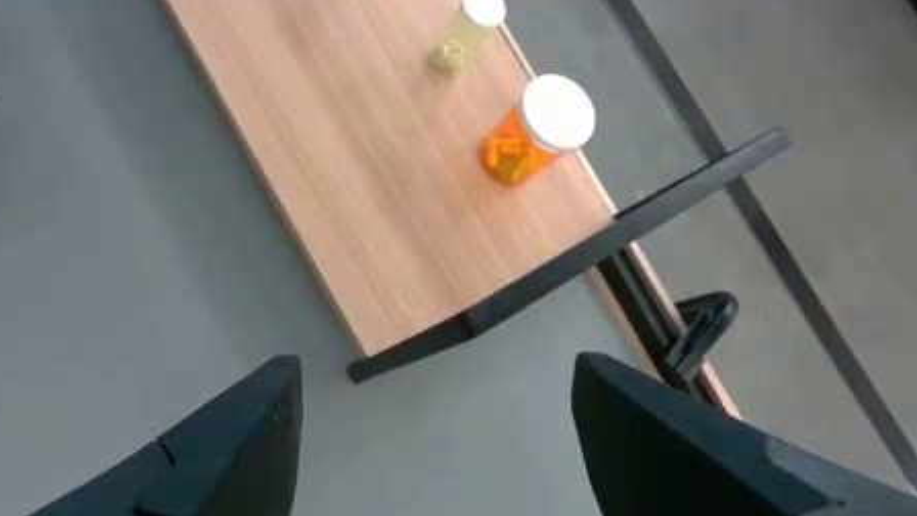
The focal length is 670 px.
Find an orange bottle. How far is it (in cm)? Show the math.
Location: (543, 130)
Edge pixels: (504, 181), (578, 86)
Apparent size = √((578 - 504)² + (181 - 86)²) = 120 px
Real size ≈ 7.0 cm
Depth = focal length · real size / apparent size = 670 · 7.0 / 120 = 39.1 cm
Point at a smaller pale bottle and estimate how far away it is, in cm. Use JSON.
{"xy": [479, 17], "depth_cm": 37.5}
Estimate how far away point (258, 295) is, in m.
0.404
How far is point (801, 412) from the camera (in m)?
1.494
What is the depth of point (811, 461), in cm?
6.9
